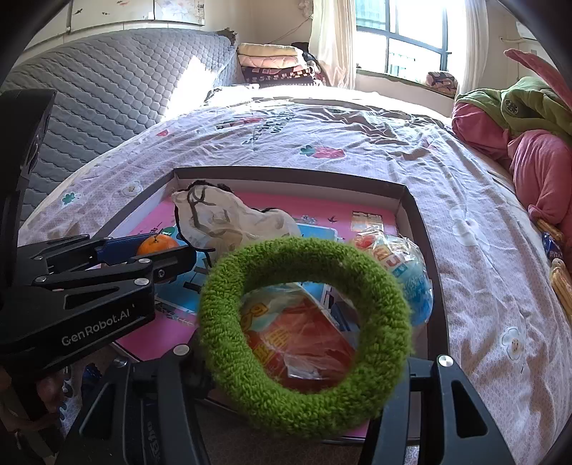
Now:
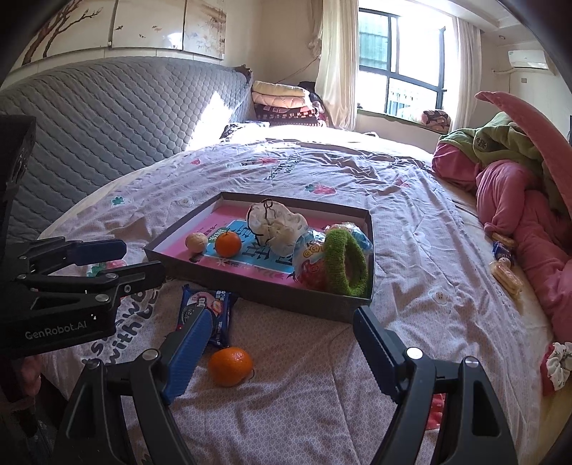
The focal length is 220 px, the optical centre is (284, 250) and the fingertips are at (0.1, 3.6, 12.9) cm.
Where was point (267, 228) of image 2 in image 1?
[216, 240]
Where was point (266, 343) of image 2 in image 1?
out of view
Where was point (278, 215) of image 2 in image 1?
[228, 217]
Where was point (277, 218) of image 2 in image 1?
[228, 223]
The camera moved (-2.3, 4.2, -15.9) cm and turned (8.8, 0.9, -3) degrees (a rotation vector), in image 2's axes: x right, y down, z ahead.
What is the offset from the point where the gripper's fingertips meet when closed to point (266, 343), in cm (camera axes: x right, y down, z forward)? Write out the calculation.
In image 1: out of view, so can't triangulate
Depth by eye ~ 20.0 cm
Right of the camera ~ -1.7 cm
Down from the camera ~ 9.1 cm
Offset = (right, down, depth) - fingertips = (-1.7, 9.1, 20.0) - (0.1, 3.6, 12.9) = (-1.8, 5.5, 7.1) cm
Between the fingers? no
